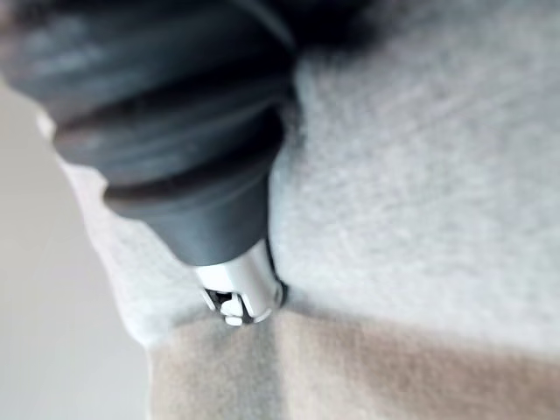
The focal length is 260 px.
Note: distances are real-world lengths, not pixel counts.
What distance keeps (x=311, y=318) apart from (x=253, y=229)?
0.04 m

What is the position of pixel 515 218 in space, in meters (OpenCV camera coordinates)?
(0.060, 0.000, 0.065)

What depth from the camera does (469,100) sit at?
6.4cm

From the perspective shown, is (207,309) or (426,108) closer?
(426,108)

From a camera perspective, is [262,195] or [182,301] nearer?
[262,195]

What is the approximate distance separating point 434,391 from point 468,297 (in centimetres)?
5.5

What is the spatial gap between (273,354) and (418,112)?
90 mm

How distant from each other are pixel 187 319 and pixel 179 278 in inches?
0.79

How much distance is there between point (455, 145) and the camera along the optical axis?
68mm

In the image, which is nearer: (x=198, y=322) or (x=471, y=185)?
(x=471, y=185)

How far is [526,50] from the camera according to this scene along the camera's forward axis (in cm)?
5.5

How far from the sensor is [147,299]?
3.88 inches

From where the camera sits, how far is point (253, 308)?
96 mm

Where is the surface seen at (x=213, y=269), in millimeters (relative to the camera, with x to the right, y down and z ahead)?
(-18, 15, 78)

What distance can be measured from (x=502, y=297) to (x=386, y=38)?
7.7 cm

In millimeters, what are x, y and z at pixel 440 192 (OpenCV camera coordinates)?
(47, -8, 74)

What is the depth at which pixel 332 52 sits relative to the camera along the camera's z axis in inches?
2.05

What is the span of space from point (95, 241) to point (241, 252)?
62 mm

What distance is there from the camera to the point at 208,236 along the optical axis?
0.07m

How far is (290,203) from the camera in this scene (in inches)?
2.92

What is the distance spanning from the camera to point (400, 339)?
0.07 meters
